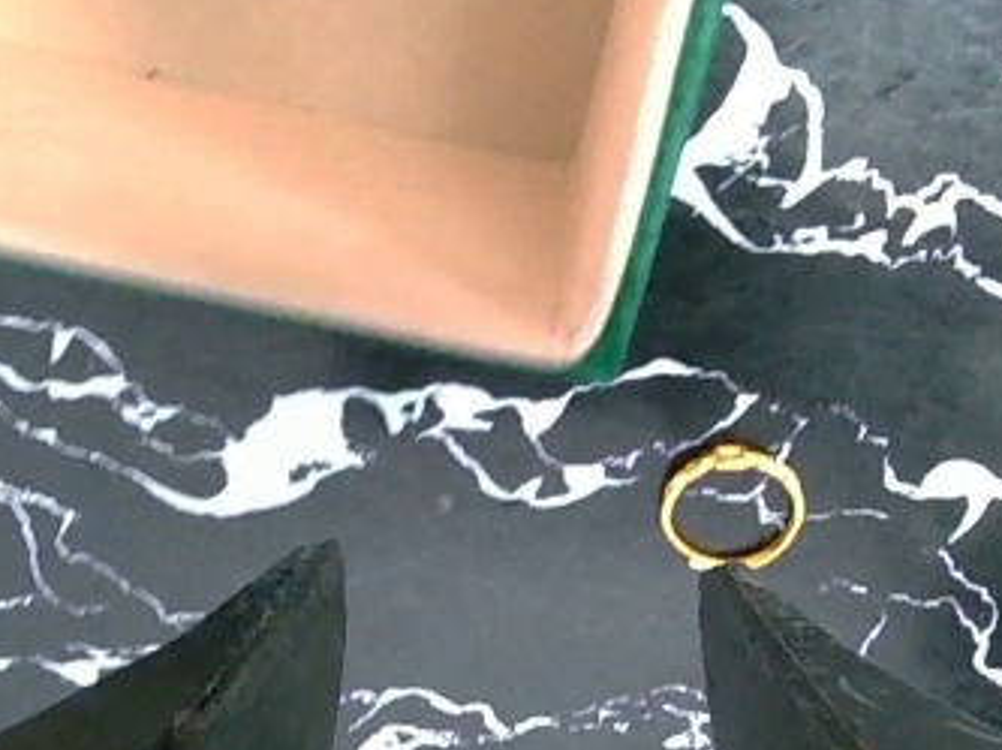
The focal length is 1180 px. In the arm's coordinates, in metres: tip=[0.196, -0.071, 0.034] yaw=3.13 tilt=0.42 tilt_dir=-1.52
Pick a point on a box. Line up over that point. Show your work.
Box: at (305, 7)
Spot straight below the gripper: (538, 486)
Gap right in the image ~ -0.028 m
Gap up in the image ~ 0.067 m
Image right, in the arm's axes = (cos(yaw), sin(yaw)) = (cos(3.13), sin(3.13)) = (-1.000, 0.012)
Image up, in the arm's axes = (-sin(yaw), cos(yaw)) = (-0.012, -1.000)
Move = gap right * image right + gap up * image up = -0.028 * (-1.000, 0.012) + 0.067 * (-0.012, -1.000) = (0.027, -0.067) m
Goal = tip + move = (0.196, -0.071) + (0.027, -0.067) = (0.223, -0.138) m
Distance to move = sqrt(0.027**2 + (-0.067)**2) = 0.072 m
Lined up already (within 0.02 m)? 0.072 >= 0.02, so no
